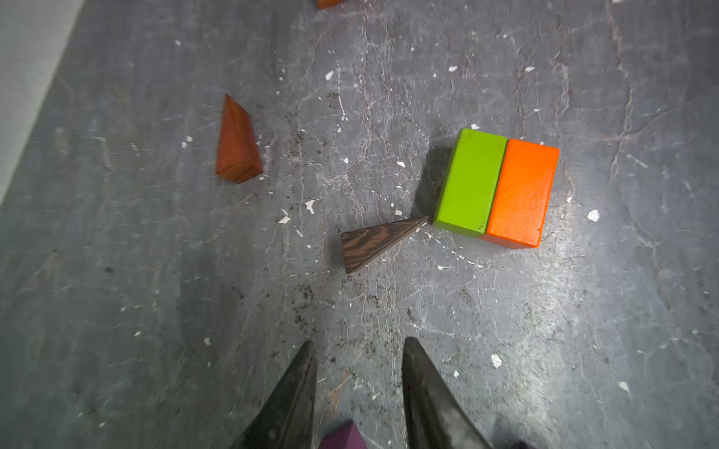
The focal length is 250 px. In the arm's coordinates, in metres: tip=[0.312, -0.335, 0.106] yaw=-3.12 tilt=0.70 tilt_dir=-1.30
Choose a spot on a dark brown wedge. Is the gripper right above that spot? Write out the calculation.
Dark brown wedge: pixel (379, 242)
Spot straight below the gripper: (384, 315)
Error right in the picture: about 0.001 m
Error up in the picture: about 0.046 m
Picture right, in the arm's axes = (cos(yaw), sin(yaw)) = (cos(-3.12), sin(-3.12)) = (-1.000, -0.022)
Picture up, in the arm's axes = (-sin(yaw), cos(yaw)) = (0.022, -1.000)
Move = error right * picture right + error up * picture up = 0.001 * (-1.000, -0.022) + 0.046 * (0.022, -1.000) = (0.000, -0.046) m
Target = tip + move = (0.312, -0.335) + (0.000, -0.046) = (0.312, -0.381) m
Distance to move = sqrt(0.000^2 + (-0.046)^2) = 0.046 m
Lined up (within 0.02 m)? 0.046 >= 0.02, so no
